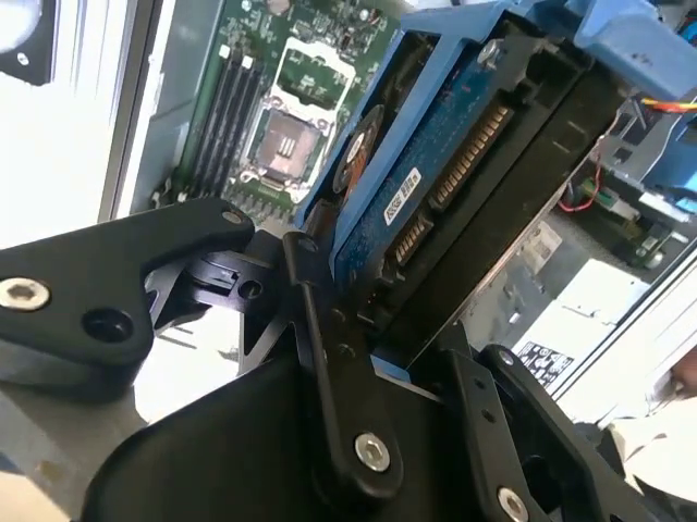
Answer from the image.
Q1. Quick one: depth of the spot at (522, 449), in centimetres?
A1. about 10.1 cm

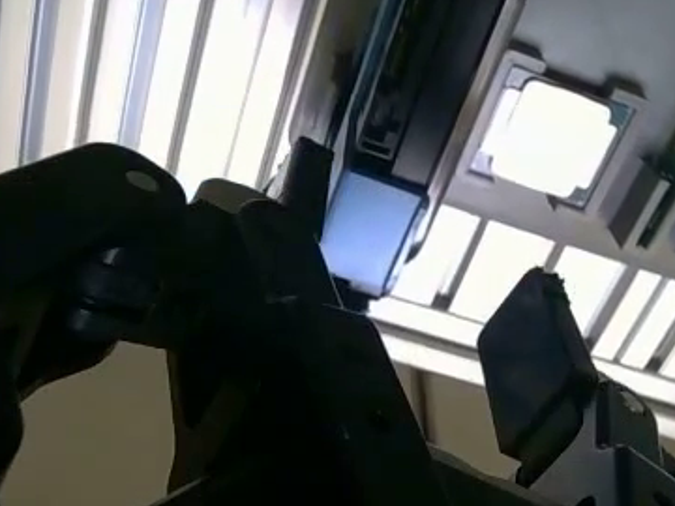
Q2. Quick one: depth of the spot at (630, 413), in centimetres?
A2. about 11.7 cm

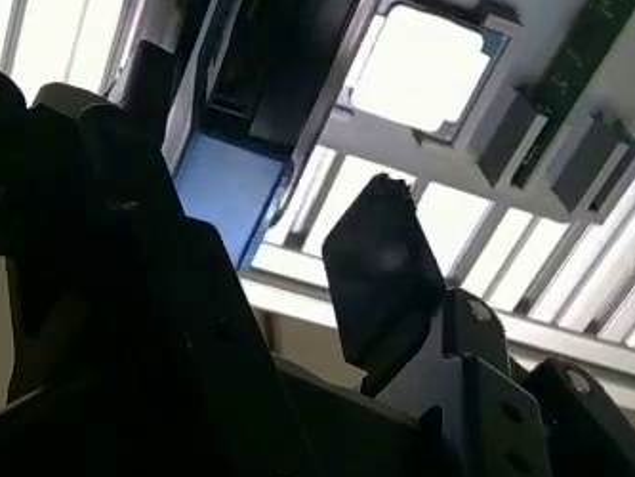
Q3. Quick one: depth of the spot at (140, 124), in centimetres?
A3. about 12.8 cm

